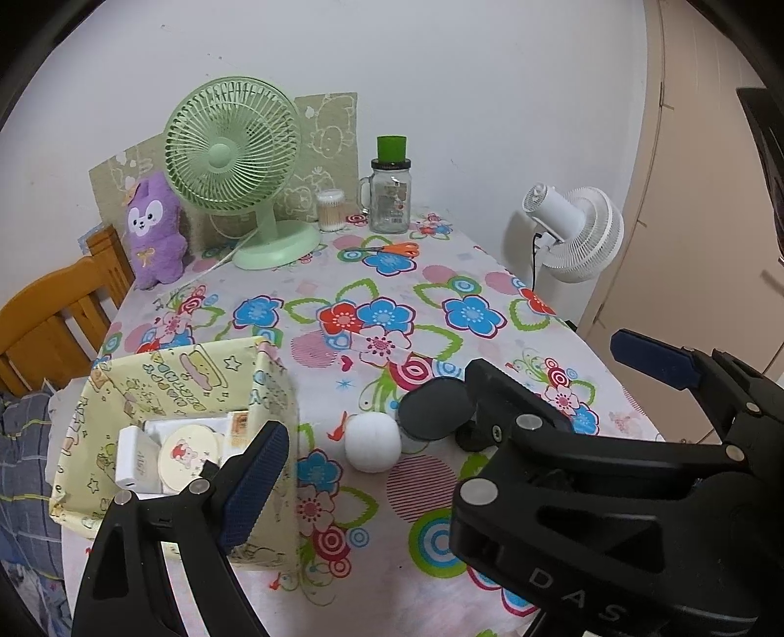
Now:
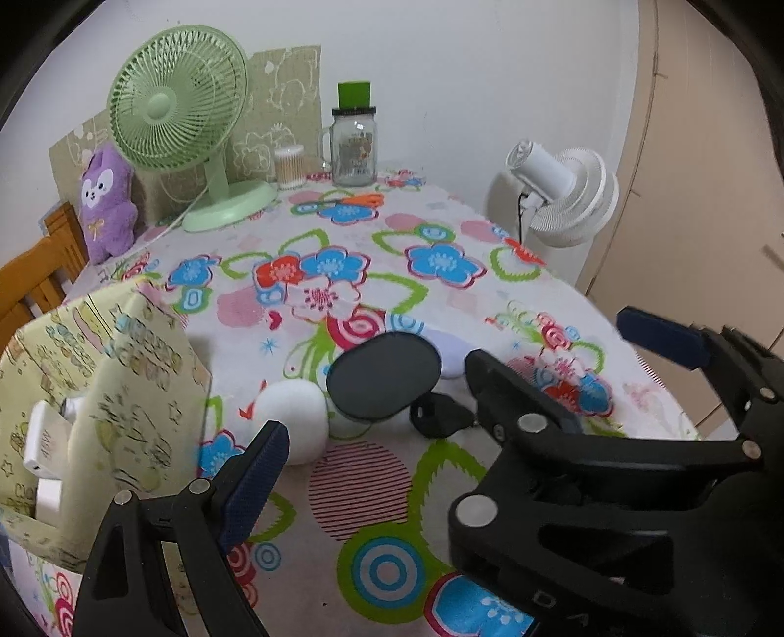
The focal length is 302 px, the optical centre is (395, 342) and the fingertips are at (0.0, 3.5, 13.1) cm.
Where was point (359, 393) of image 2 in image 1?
[421, 421]
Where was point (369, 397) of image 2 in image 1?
[427, 424]
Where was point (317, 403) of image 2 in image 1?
[393, 429]
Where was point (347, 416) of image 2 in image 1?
[412, 437]
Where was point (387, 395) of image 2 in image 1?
[440, 422]
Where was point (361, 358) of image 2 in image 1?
[420, 397]
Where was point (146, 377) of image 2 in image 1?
[275, 414]
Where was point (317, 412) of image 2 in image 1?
[393, 435]
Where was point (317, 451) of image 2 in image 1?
[392, 463]
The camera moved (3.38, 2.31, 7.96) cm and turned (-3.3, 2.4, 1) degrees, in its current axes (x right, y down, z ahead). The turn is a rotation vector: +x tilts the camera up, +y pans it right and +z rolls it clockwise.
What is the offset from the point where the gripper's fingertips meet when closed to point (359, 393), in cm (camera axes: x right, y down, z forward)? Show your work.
Same point in image 1: (421, 421)
Lens distortion: small
Without the rotation = (421, 421) rotated by (3.3, -2.4, -1) degrees = (409, 402)
Shift in x = 409 - 359 = 50 px
Pixels from centre = 409 - 395 = 14 px
Depth = (focal length * move right - pixels from centre * move ahead) / shift = (302 * 3.38 - 14 * 7.96) / 50 = (1020.76 - 111.44) / 50 = 909.32 / 50 = 18.2 cm
Right of the camera = (x - centre x) * depth / focal length = (359 - 395) * 18.2 / 302 = -2.2 cm
Down from the camera = (y - centre y) * depth / focal length = (393 - 342) * 18.2 / 302 = 3.1 cm
From the fingertips = (right, down, depth) - fingertips = (-2.2, 3.1, 18.2) - (0.0, 3.5, 13.1) = (-2.2, -0.4, 5.1) cm
Is that point where the fingertips would close? no
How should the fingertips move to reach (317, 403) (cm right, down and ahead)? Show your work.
Same point in image 1: (393, 429)
Lens distortion: small
Without the rotation = (393, 429) rotated by (3.3, -2.4, -1) degrees = (382, 411)
Shift in x = 382 - 317 = 65 px
Pixels from centre = 382 - 395 = -13 px
Depth = (focal length * move right - pixels from centre * move ahead) / shift = (302 * 3.38 - (-13) * 7.96) / 65 = (1020.76 - (-103.48)) / 65 = 1124.24 / 65 = 17.3 cm
Right of the camera ≈ -4.6 cm
Down from the camera ≈ 3.6 cm
From the fingertips = (right, down, depth) - fingertips = (-4.6, 3.6, 17.3) - (0.0, 3.5, 13.1) = (-4.6, 0.1, 4.2) cm
Is that point where the fingertips would close? no
